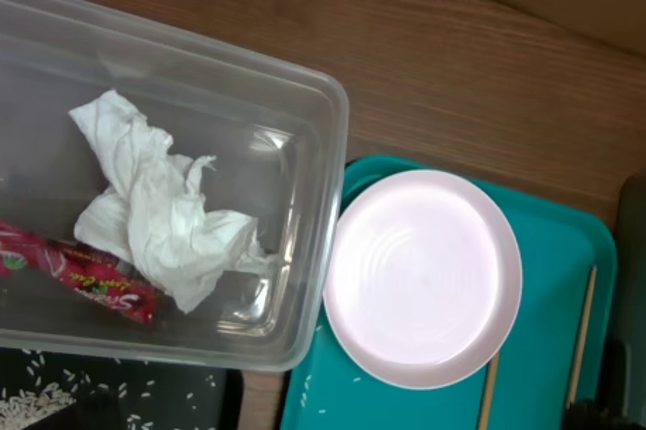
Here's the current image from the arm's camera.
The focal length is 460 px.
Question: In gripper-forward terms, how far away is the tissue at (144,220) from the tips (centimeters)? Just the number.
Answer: 20.9

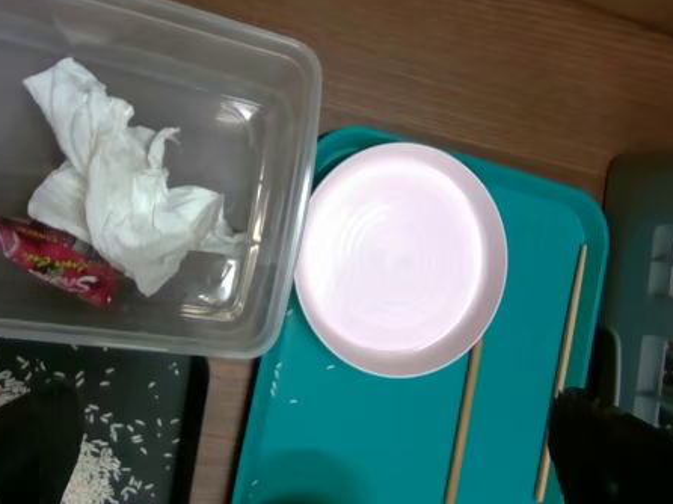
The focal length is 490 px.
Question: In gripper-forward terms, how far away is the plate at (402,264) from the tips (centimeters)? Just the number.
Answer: 28.5

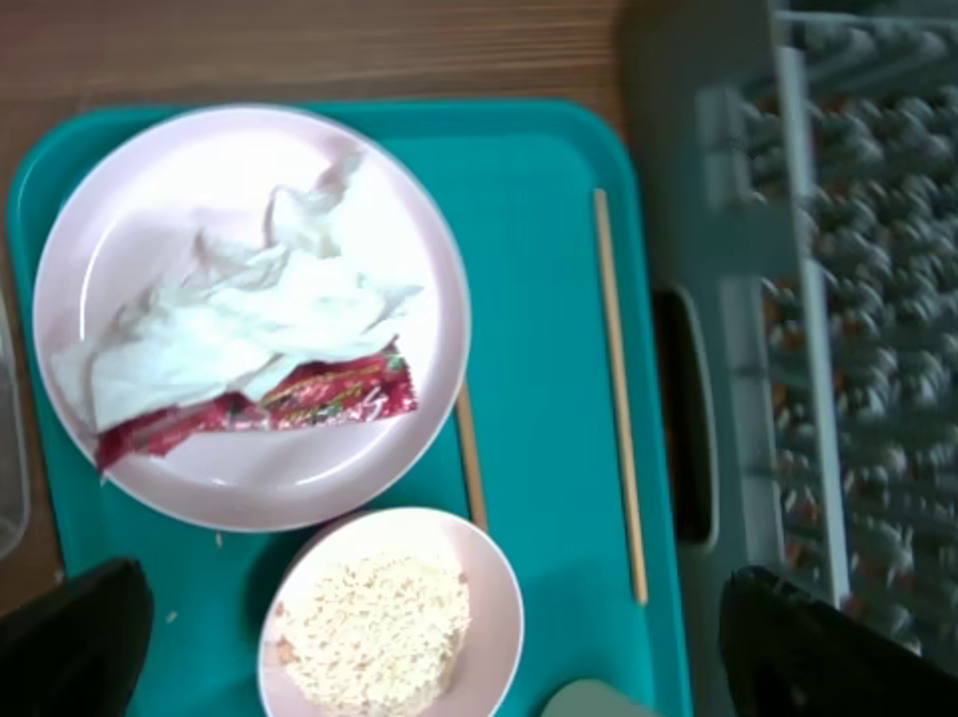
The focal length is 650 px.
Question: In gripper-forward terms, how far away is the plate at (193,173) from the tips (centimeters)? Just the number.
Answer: 21.8

